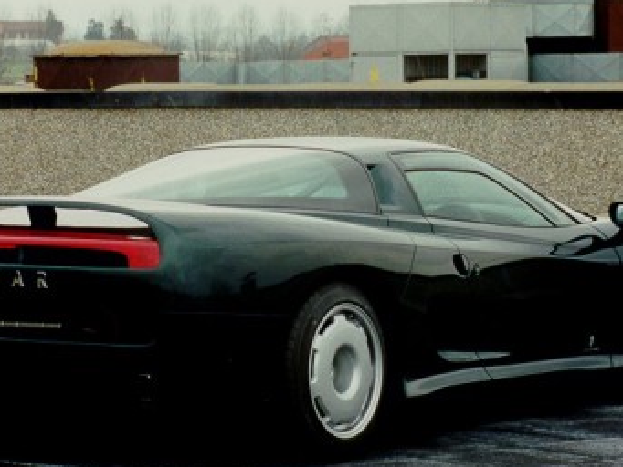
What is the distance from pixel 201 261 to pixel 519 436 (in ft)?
5.38

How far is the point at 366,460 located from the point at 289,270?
76 centimetres

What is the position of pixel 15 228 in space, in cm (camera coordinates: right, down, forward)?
(-104, -2, 739)

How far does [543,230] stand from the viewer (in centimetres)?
883

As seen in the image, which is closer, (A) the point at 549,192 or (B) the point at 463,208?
(B) the point at 463,208

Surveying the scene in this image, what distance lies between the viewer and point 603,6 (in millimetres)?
67175

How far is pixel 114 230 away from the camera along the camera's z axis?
726 cm

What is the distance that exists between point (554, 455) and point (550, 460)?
13cm

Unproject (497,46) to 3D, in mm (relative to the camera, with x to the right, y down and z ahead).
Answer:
(5478, -5506, 61869)

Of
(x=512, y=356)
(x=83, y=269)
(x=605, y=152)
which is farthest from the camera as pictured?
(x=605, y=152)

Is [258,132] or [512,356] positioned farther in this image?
[258,132]

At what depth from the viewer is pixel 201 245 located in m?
7.19

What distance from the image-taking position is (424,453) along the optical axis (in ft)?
25.3

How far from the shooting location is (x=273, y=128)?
2436cm

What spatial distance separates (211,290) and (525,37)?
56981 millimetres

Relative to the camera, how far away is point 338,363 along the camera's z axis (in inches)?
298

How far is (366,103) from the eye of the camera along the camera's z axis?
23.2 meters

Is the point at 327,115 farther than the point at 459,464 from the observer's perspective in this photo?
Yes

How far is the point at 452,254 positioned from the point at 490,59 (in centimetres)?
5405

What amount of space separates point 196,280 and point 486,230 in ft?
5.87

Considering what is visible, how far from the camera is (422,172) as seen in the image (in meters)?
8.53

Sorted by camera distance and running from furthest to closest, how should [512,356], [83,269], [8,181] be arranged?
[8,181], [512,356], [83,269]

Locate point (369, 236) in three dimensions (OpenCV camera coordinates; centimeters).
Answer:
(22, 1, 781)
